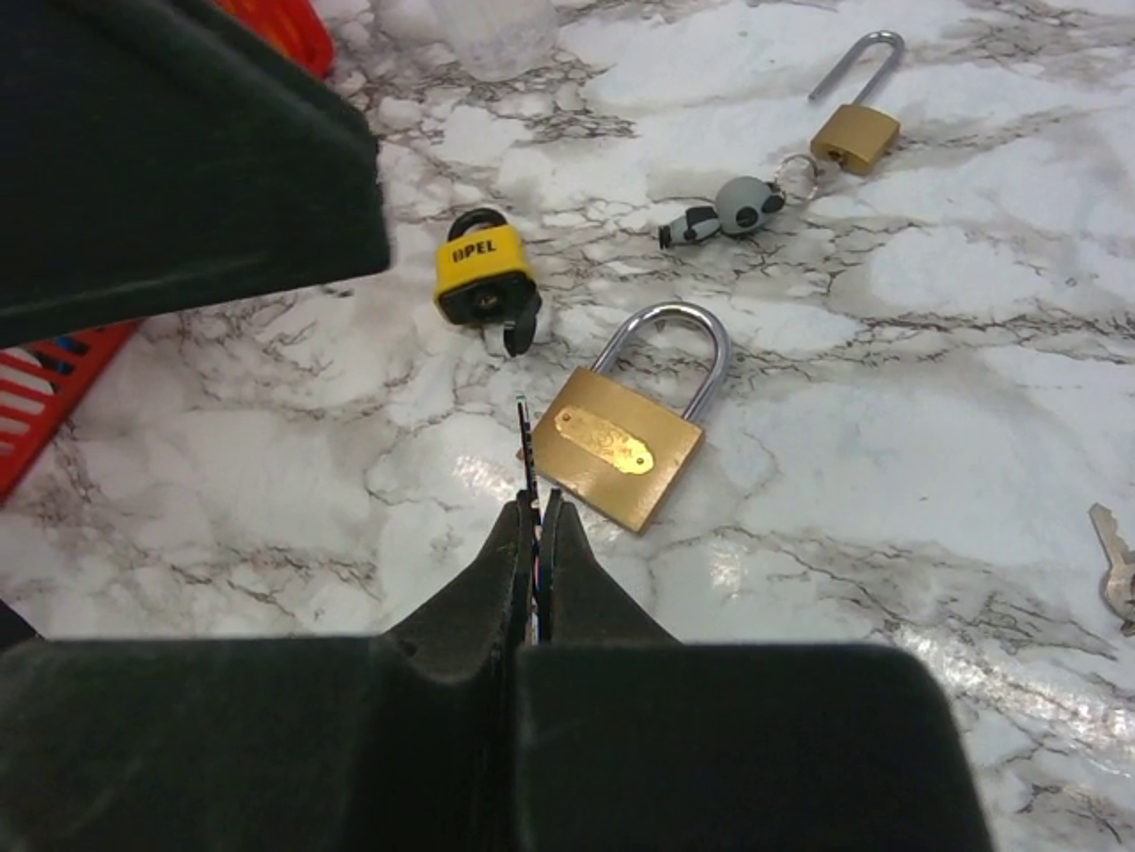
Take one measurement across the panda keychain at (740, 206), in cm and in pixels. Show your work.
Real size ≈ 2.5 cm
Endpoints: (727, 184), (755, 231)
Size in the image = sqrt((755 - 727)^2 + (231 - 184)^2) = 55 px
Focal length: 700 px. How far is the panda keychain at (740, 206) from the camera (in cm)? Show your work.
Distance = focal length * real size / size in the image = 700 * 2.5 / 55 = 31.8 cm
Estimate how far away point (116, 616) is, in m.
0.362
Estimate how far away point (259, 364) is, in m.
0.396
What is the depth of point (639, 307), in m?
0.330
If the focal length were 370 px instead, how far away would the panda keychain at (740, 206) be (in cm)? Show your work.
Distance = focal length * real size / size in the image = 370 * 2.5 / 55 = 16.8 cm
